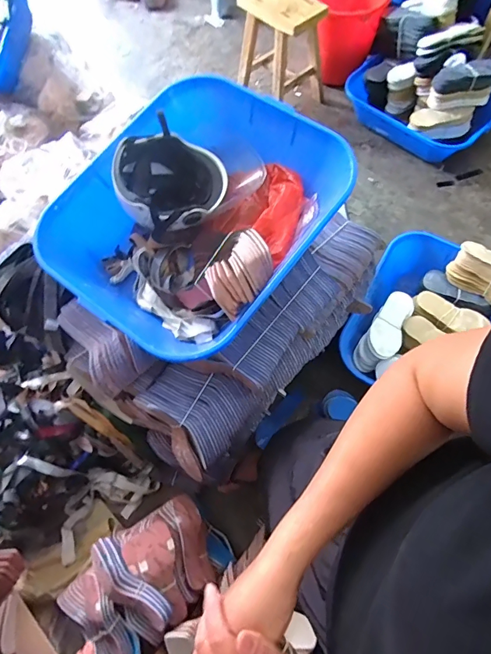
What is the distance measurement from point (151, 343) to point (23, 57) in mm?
1478

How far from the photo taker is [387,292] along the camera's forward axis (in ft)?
4.734

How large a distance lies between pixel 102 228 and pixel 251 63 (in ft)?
4.397

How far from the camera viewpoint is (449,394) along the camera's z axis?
1.060ft

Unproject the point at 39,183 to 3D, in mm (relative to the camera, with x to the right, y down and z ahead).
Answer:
(-664, -465, 1309)

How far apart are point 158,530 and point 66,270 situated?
25.60 inches

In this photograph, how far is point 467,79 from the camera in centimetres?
151.7

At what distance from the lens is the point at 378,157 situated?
5.901ft

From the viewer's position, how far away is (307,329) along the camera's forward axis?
97.3 centimetres

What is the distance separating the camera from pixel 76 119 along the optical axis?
1.648m

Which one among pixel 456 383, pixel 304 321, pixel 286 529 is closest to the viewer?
pixel 456 383

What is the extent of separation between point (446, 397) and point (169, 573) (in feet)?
2.872

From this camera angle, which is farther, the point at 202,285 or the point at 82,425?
the point at 82,425

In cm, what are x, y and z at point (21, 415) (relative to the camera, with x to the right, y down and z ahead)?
(-62.4, 24.6, 112.7)

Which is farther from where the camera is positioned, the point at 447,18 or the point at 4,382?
the point at 447,18

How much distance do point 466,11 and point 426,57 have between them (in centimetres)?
27.8

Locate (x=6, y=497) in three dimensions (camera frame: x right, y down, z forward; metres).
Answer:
(-0.593, 0.424, 1.007)

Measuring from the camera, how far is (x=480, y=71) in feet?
4.947

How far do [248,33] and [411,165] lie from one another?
90.8 centimetres

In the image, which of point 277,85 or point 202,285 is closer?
point 202,285

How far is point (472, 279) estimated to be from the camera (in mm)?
1356

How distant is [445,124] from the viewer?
5.256 ft

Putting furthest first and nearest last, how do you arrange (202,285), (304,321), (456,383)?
(304,321), (202,285), (456,383)
